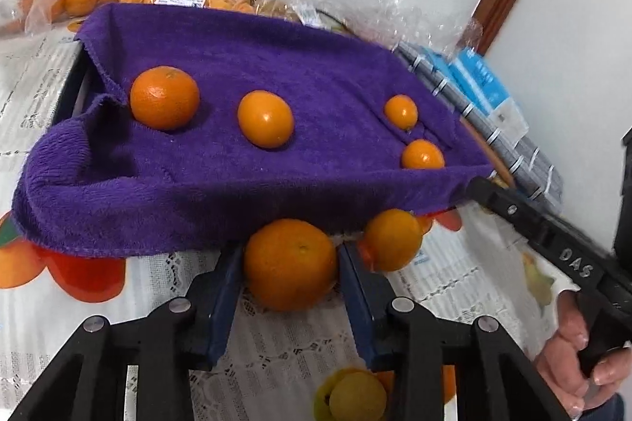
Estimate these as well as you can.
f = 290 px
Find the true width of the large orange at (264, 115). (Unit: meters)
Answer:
0.036 m, roughly.
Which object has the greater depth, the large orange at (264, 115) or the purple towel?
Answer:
That would be the large orange.
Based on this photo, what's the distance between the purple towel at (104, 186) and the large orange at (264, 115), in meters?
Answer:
Roughly 0.099 m in a straight line.
